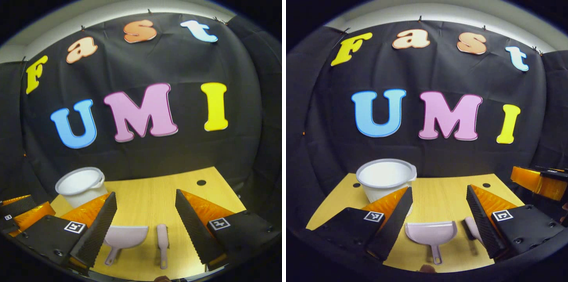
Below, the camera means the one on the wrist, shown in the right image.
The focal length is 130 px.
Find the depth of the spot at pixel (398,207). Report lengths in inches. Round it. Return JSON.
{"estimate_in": 4}

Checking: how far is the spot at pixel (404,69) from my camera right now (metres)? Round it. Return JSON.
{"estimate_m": 0.40}

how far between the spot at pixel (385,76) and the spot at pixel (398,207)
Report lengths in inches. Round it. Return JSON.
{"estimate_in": 20}

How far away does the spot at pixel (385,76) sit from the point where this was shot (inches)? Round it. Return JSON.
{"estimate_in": 17}

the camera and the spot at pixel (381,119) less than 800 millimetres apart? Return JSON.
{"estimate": true}

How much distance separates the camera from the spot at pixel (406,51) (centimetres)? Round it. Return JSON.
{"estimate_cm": 37}

